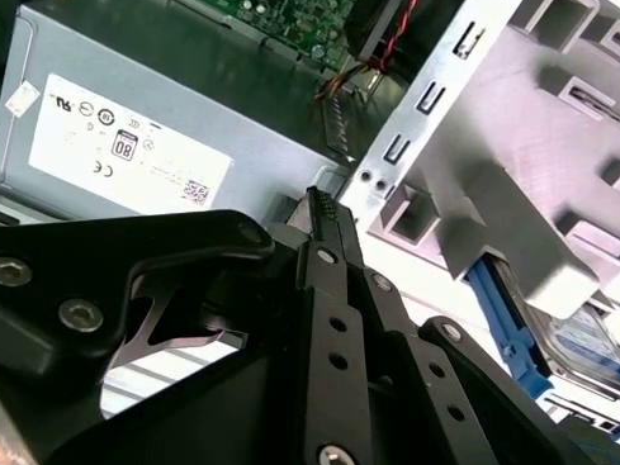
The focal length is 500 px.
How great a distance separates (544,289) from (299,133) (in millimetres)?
147

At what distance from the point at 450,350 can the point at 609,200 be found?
1.107 ft

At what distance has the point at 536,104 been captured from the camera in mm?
350

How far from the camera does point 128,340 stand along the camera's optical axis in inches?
3.55

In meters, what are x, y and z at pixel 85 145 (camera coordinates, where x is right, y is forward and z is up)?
(-0.093, 0.204, 0.036)

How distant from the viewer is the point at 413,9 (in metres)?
0.179

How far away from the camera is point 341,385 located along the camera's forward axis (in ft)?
0.252

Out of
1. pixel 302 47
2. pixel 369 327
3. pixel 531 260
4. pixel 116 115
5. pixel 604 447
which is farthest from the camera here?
pixel 604 447

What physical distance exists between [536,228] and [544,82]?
114 mm

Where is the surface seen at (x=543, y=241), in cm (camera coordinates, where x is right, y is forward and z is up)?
(12.5, 27.5, -0.5)

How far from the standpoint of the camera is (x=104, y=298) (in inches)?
3.00

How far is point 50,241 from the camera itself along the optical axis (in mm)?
82

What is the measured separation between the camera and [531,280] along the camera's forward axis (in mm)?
264

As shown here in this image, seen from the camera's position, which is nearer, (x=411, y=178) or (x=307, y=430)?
(x=307, y=430)

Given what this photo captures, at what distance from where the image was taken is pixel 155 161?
0.208 meters

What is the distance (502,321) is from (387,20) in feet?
0.693

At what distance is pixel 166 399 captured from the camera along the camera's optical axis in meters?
0.070

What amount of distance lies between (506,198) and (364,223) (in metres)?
0.167

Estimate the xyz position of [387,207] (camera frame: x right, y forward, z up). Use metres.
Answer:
(0.055, 0.363, 0.018)

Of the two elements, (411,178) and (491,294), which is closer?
(491,294)

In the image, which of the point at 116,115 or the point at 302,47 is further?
the point at 302,47

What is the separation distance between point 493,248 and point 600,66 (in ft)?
0.442

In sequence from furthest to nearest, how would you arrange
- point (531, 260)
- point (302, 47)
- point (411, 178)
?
point (411, 178) > point (302, 47) > point (531, 260)
